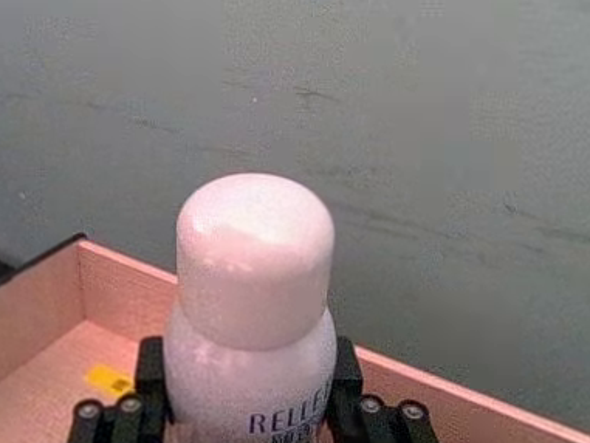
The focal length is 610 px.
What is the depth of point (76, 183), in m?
0.47
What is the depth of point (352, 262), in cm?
34.1
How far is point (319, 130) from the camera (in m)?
0.33
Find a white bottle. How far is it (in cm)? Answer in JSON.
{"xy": [250, 329], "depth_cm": 12.3}
